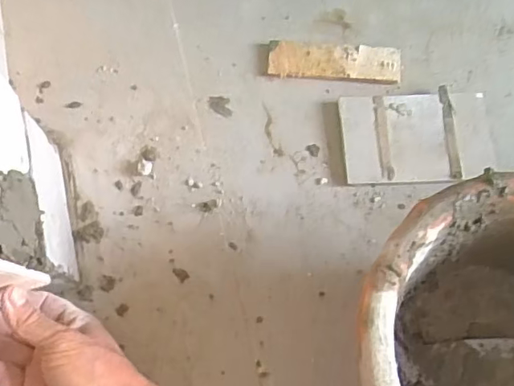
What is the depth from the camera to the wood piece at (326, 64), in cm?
58.6
